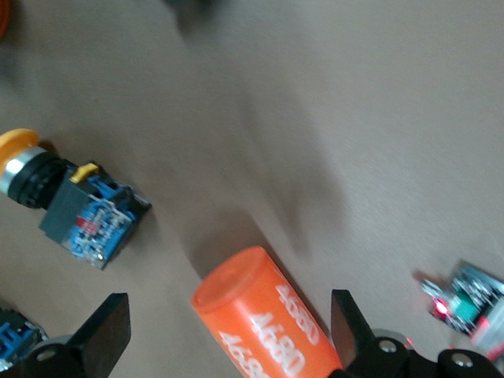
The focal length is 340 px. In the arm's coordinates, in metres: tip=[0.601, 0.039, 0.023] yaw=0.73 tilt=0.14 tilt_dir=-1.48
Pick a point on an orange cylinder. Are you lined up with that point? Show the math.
Orange cylinder: at (273, 315)
Spot straight below the gripper: (232, 299)
Error right in the image ≈ 0.019 m
Error up in the image ≈ -0.005 m
Image right, in the arm's axes = (cos(yaw), sin(yaw)) = (cos(0.73), sin(0.73)) = (0.745, 0.667)
Image up, in the arm's axes = (-sin(yaw), cos(yaw)) = (-0.667, 0.745)
Move = error right * image right + error up * image up = 0.019 * (0.745, 0.667) + (-0.005) * (-0.667, 0.745) = (0.017, 0.009) m
Goal = tip + move = (0.601, 0.039) + (0.017, 0.009) = (0.618, 0.048) m
Distance to move = sqrt(0.017^2 + 0.009^2) = 0.019 m
Lined up (within 0.02 m)? 0.019 < 0.02, so yes
